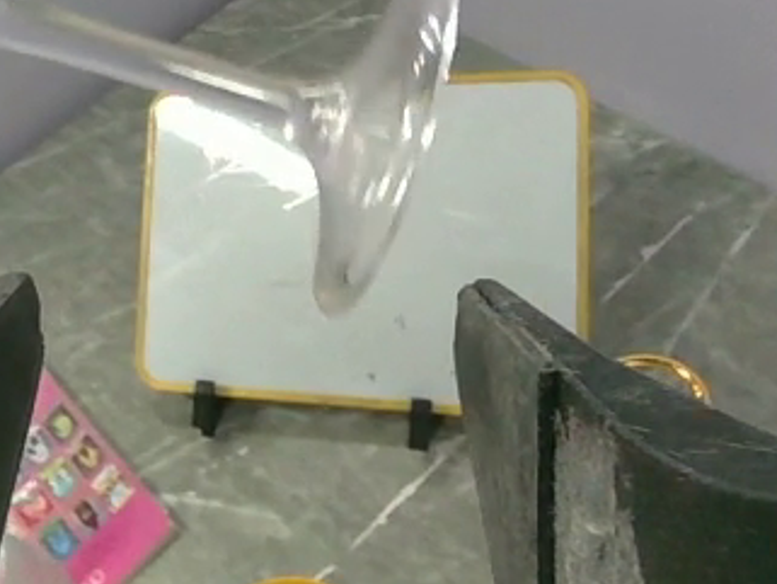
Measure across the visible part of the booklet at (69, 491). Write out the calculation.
Physical size ≈ 8.3 cm
Endpoints: (18, 536), (115, 452)
Size in the image = √((115 - 18)² + (536 - 452)²) = 128 px
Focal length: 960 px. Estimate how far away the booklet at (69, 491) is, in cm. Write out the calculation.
Distance from the camera = focal length · physical size / size in the image = 960 · 8.3 / 128 = 62.3 cm
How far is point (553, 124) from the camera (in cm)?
58.1
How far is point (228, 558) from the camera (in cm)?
58.9
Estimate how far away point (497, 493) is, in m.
0.118
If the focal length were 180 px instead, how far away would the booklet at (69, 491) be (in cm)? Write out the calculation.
Distance from the camera = focal length · physical size / size in the image = 180 · 8.3 / 128 = 11.7 cm
